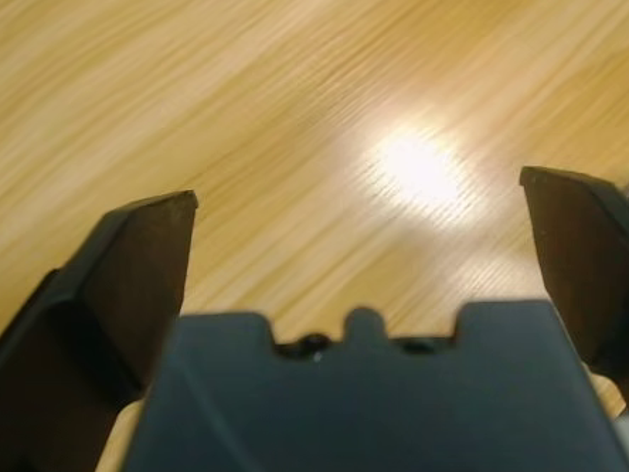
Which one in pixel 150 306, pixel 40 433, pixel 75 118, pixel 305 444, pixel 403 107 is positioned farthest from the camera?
pixel 403 107

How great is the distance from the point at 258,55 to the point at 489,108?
144mm

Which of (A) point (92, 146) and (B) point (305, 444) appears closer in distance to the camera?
(B) point (305, 444)

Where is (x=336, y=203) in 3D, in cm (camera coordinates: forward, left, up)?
(24.3, -1.3, 1.9)

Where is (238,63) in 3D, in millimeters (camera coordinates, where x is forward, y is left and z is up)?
(235, 42, 96)

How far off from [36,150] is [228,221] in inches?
3.93

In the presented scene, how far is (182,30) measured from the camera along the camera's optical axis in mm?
231

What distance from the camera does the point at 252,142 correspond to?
0.776ft

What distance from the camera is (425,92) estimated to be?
9.81 inches

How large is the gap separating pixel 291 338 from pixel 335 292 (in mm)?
35

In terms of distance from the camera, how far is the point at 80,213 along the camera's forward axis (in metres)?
0.226

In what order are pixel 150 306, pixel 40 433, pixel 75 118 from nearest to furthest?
pixel 40 433, pixel 150 306, pixel 75 118

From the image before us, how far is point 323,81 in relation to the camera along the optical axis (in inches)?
9.50

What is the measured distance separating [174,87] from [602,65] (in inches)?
10.79

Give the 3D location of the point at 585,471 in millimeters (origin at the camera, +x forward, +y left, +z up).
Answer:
(39, -26, -23)

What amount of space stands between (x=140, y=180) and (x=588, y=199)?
20.9cm

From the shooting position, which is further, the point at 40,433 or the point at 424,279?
the point at 424,279

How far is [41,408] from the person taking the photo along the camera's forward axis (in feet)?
0.234

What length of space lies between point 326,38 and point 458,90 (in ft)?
0.283

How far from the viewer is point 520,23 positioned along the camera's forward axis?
257 mm

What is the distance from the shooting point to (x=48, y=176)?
22.4cm

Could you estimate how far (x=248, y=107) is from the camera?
0.236 metres

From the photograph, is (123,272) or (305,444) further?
(123,272)
